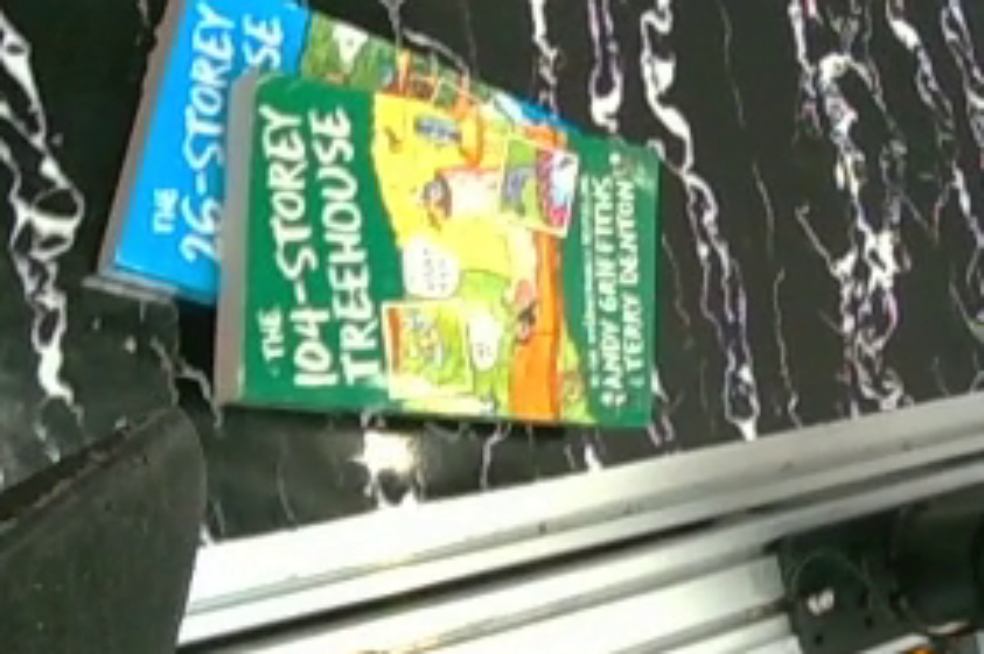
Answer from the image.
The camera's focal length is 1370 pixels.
Grasp planning: width of the green book seen at (x=428, y=253)? (Unit: centimetres) Digits only. -> 13.3
Please report the distance between the lens and the blue book seen at (x=225, y=33). (Unit: centimetres) Digits only. -> 55.0
Tell me how far into the scene the green book seen at (x=428, y=253) sits, measured from the camera. (Unit: centimetres) Digits only. -> 56.4
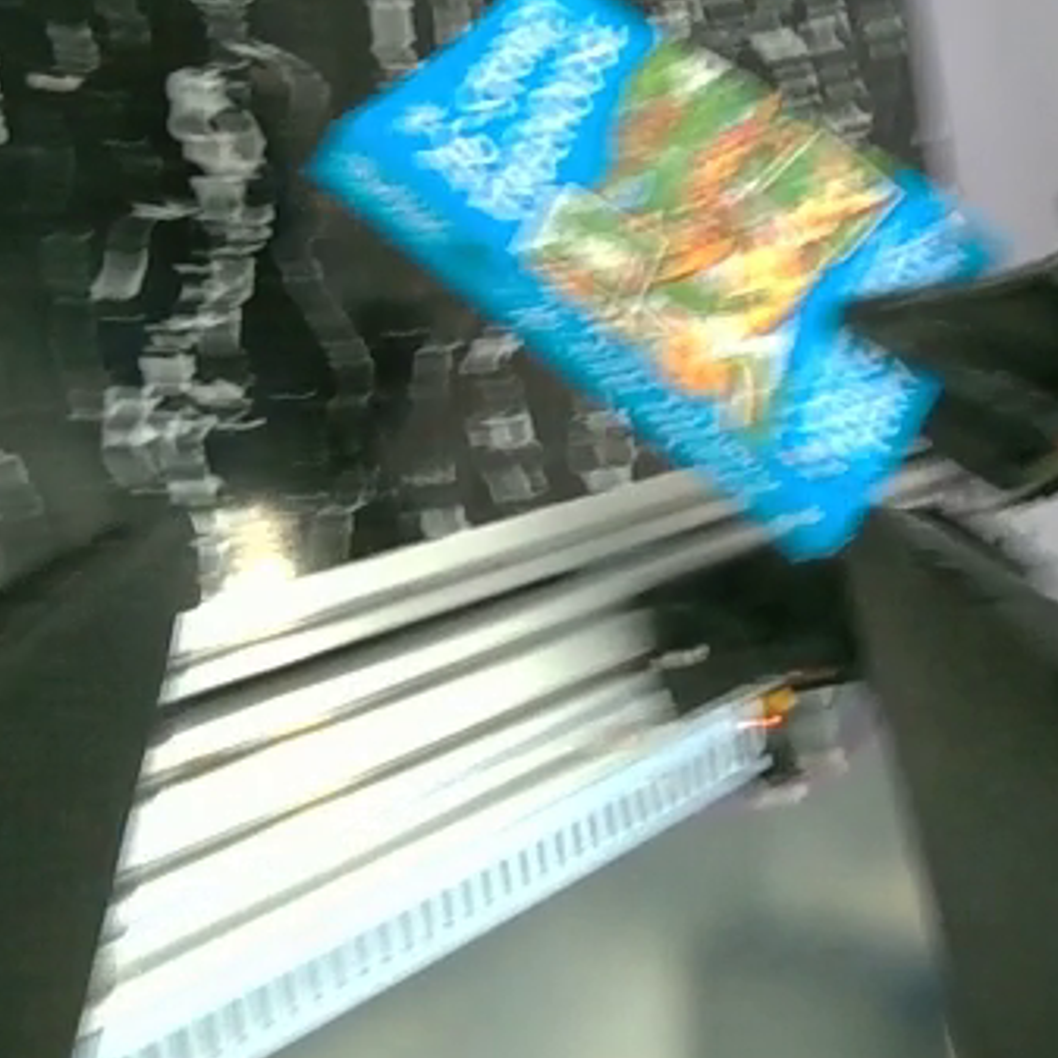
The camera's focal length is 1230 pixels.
Please report the distance between the lens and the blue cover. (Unit: centimetres) Digits only. -> 39.6
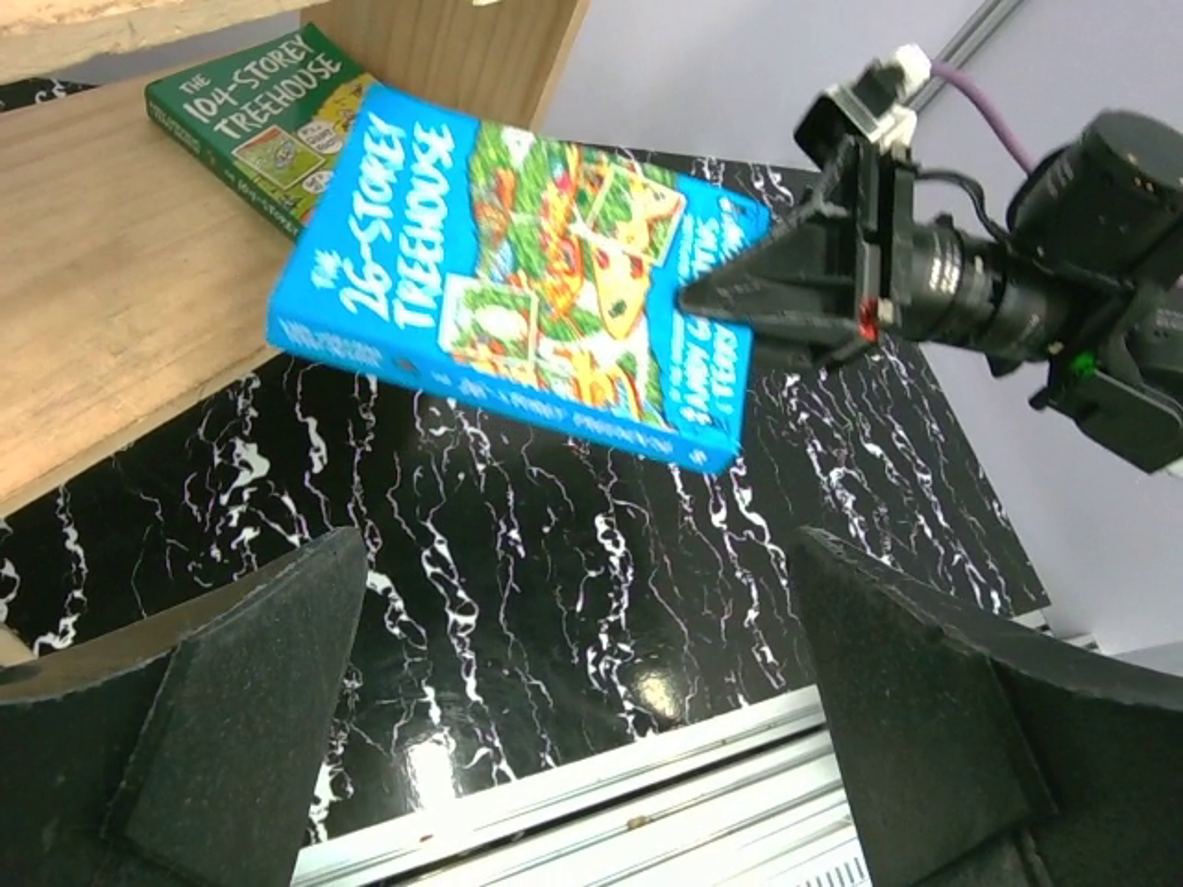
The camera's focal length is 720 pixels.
Please report the distance between the lens and the blue cover. (Unit: centimetres) Digits only. -> 30.4
